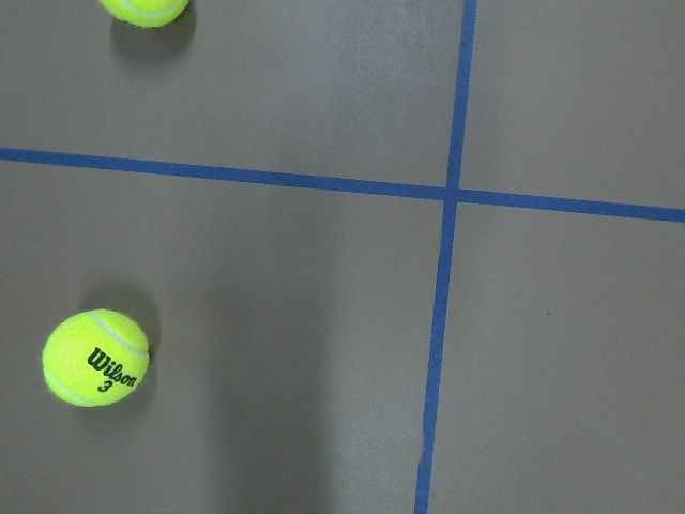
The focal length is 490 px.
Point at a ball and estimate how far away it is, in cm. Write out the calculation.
Position in the image: (96, 358)
Endpoints: (95, 311), (95, 406)
Span in the image = 406 - 311 = 95 px
Physical span ~ 6.5 cm
Depth = focal length * physical span / span in the image = 490 * 6.5 / 95 = 33.5 cm
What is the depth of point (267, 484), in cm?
38.3
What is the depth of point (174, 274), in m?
0.392
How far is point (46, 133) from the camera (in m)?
0.400
